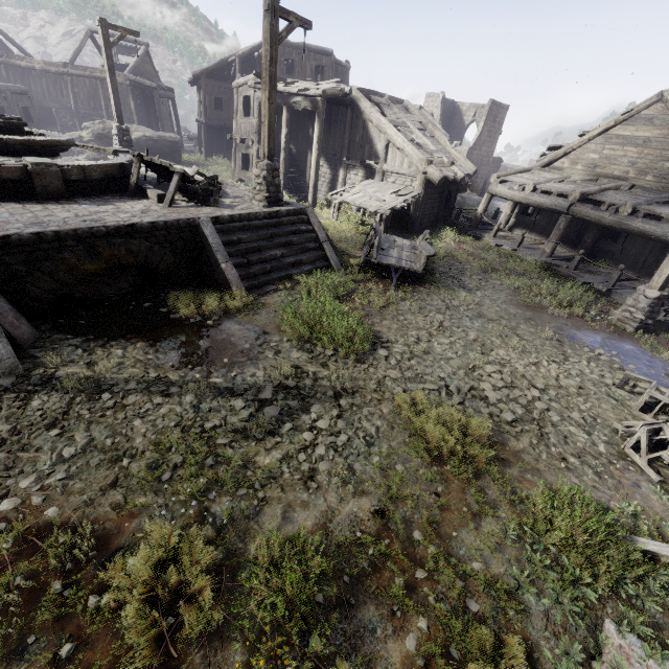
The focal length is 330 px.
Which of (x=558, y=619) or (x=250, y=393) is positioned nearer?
(x=558, y=619)

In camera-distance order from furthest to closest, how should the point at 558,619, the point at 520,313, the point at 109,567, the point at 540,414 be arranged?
the point at 520,313 > the point at 540,414 > the point at 558,619 > the point at 109,567

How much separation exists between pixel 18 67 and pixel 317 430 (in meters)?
41.0

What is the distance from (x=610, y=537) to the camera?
3840 millimetres

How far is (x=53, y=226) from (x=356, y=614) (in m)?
7.78

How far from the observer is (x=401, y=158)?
16.2m

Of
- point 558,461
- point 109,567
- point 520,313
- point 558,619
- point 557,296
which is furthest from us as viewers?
point 557,296

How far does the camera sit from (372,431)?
511 centimetres

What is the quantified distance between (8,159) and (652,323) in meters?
18.0

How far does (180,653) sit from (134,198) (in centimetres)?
997

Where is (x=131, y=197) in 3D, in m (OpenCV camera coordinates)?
(-5.58, -3.78, 9.19)

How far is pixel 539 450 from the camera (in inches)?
206

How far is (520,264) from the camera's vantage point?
42.9 ft

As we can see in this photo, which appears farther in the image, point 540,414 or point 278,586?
point 540,414

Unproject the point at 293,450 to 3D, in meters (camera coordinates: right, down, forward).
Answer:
(-0.57, 1.60, 4.62)

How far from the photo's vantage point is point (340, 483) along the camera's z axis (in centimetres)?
420

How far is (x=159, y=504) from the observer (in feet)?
12.3

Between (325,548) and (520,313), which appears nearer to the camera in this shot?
(325,548)

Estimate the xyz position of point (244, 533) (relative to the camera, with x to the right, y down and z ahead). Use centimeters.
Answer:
(-98, 216, 363)

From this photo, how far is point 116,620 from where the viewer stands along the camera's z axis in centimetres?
290

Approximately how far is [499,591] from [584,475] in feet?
8.39

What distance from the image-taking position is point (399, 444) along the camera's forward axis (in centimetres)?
496

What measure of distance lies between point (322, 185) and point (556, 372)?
16.6 metres
